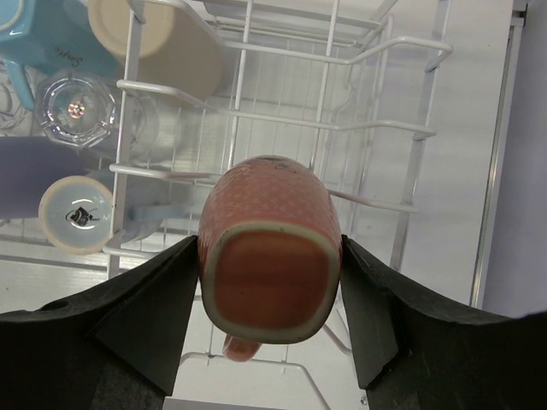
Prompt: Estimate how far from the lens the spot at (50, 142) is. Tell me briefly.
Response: 33.5 cm.

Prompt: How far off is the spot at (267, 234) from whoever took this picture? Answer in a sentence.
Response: The spot at (267, 234) sits about 10.7 cm away.

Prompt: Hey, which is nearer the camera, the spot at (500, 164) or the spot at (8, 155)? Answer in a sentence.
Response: That's the spot at (8, 155).

